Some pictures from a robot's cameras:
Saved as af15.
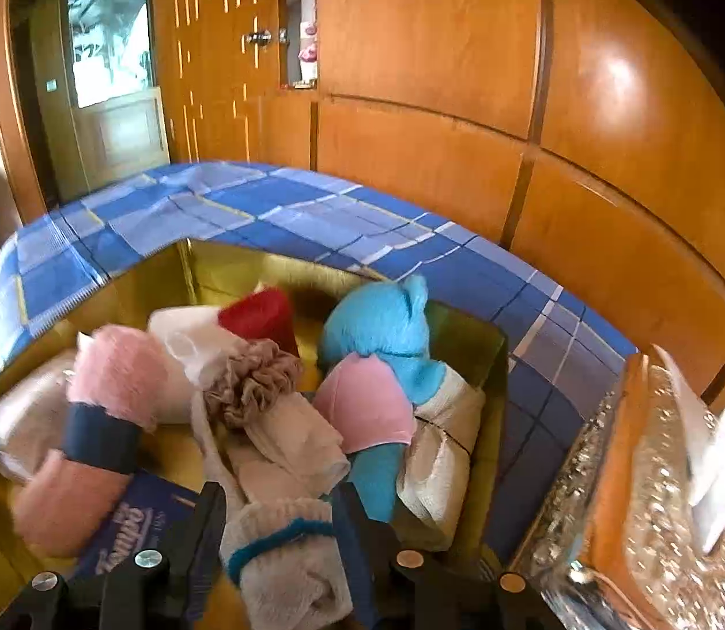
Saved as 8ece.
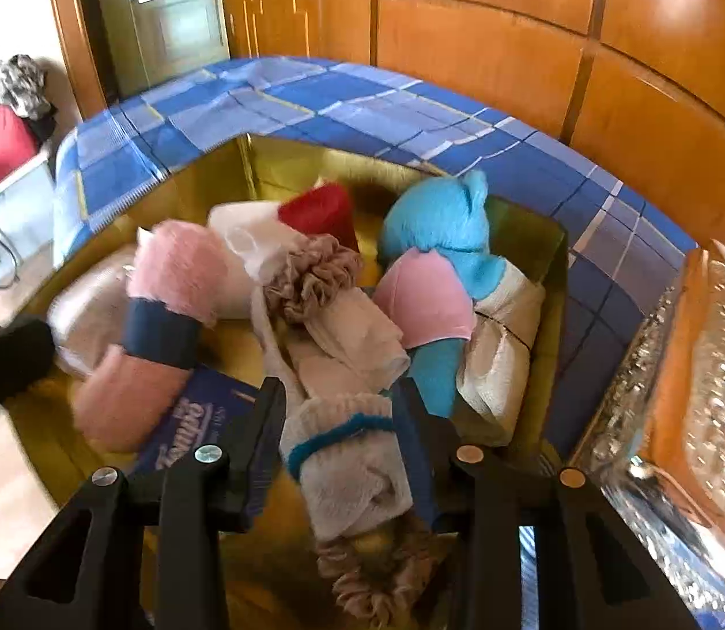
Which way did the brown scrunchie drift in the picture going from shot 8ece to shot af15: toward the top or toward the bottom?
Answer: toward the bottom
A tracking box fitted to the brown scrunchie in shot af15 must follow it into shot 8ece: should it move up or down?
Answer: up
